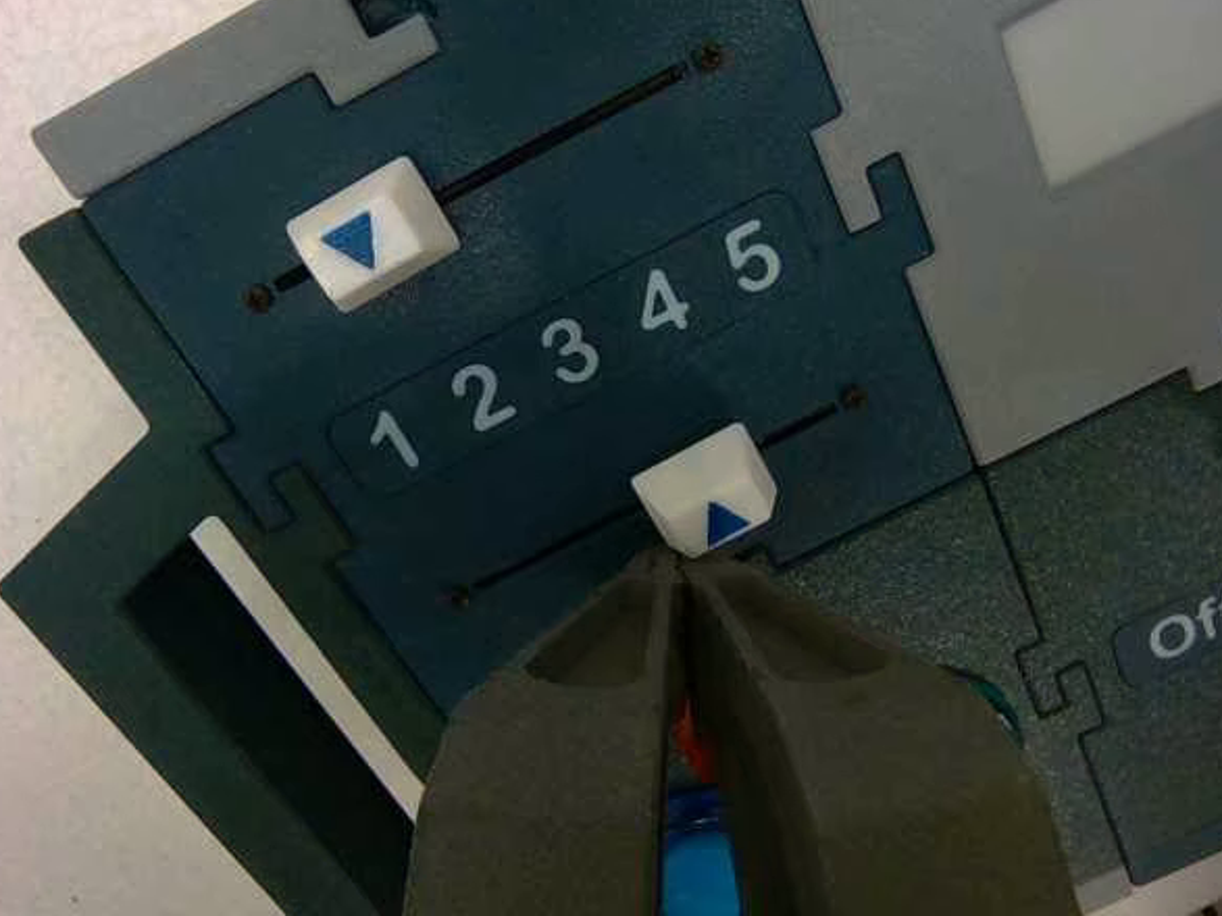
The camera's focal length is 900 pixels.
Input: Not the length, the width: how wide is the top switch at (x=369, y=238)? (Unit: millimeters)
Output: 18 millimeters.
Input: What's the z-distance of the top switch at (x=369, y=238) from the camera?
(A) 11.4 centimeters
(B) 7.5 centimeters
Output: (A)
